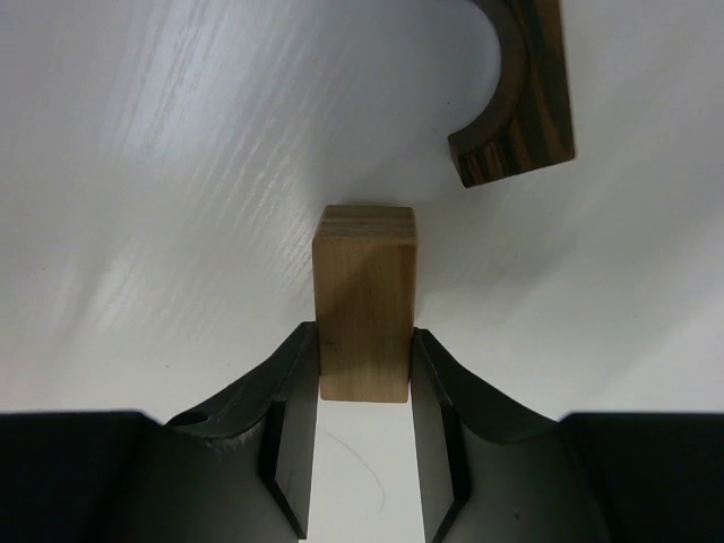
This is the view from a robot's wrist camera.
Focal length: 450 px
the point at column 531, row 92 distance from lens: 10.7 centimetres.
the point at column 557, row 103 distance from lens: 10.8 centimetres.
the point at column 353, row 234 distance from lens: 12.9 centimetres.
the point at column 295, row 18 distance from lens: 12.6 centimetres.
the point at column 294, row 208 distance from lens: 15.4 centimetres.
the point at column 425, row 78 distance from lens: 13.2 centimetres.
